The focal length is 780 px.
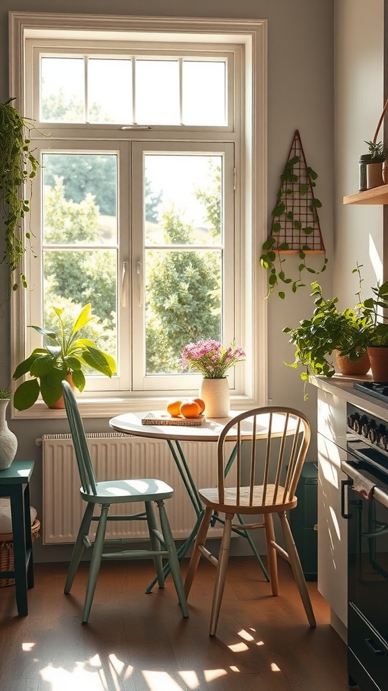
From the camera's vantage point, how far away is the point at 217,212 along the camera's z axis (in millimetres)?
4184

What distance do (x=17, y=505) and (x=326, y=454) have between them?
1.33m

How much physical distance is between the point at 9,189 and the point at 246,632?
2.26 m

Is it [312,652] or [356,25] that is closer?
[312,652]

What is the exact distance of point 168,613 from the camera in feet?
10.7

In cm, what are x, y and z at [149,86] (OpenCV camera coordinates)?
(-24, -136, 408)

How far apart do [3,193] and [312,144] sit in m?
1.58

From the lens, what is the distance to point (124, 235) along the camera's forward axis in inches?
160

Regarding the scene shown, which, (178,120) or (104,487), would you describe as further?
(178,120)

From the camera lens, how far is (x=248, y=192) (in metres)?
4.07

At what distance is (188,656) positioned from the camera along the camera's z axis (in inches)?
112

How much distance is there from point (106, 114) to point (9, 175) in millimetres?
663

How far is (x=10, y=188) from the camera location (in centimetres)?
371

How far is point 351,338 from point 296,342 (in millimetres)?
276

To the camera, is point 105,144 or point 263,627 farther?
point 105,144

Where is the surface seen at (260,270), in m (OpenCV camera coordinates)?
(0.34, -0.38, 3.99)

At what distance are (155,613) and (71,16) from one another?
9.24ft

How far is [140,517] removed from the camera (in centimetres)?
347

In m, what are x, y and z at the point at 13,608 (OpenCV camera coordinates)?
(-0.78, 1.12, 3.33)

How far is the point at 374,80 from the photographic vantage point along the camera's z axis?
11.0ft

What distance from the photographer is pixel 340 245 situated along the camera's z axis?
3898mm
